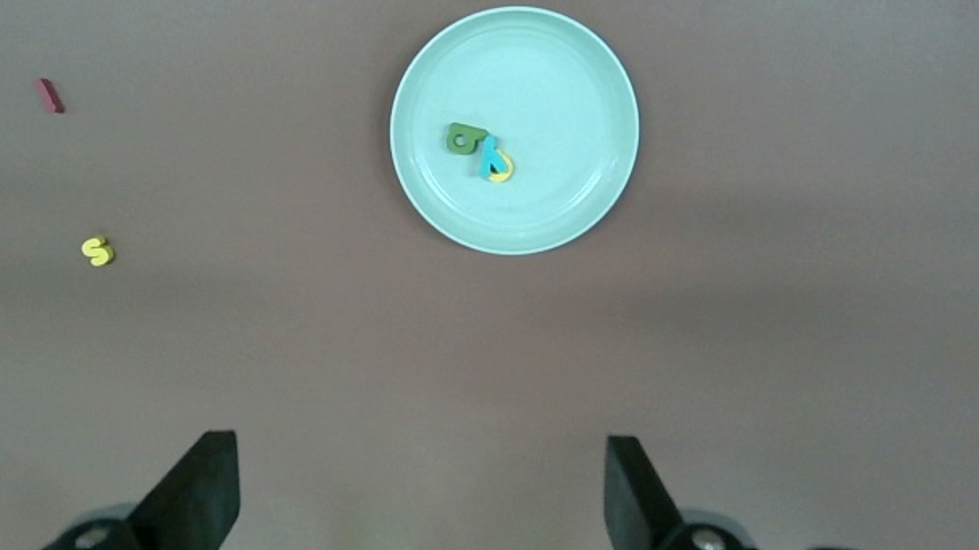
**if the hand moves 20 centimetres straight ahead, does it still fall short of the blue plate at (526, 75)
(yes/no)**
Yes.

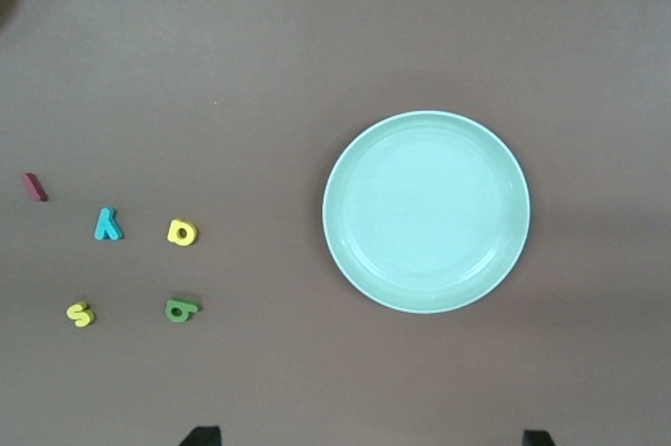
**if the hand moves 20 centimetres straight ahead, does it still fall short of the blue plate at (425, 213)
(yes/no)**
Yes.

